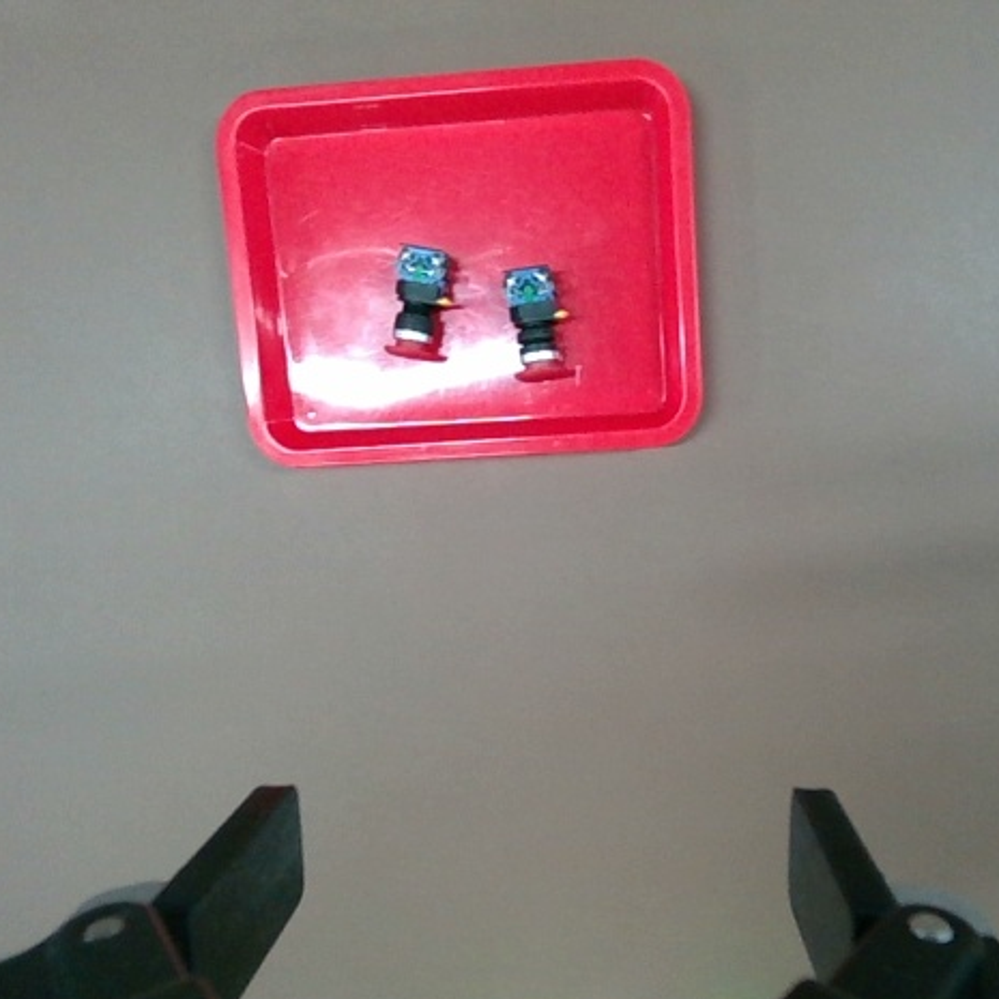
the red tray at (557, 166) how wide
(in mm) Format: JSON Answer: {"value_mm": 335}
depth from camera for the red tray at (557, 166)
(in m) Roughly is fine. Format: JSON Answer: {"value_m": 0.60}
